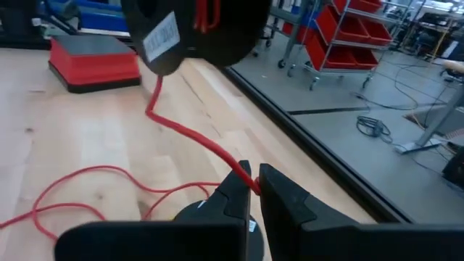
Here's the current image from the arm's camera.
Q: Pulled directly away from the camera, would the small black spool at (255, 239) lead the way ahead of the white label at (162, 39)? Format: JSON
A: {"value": "yes"}
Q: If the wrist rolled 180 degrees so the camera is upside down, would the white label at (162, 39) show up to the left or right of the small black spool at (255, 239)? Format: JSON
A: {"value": "right"}
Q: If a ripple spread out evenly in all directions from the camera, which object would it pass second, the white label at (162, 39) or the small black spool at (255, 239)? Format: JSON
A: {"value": "the small black spool"}
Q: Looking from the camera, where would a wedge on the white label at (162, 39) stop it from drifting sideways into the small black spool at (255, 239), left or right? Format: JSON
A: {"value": "right"}
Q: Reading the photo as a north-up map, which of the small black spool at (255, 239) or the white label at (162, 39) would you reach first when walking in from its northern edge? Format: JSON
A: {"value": "the white label"}
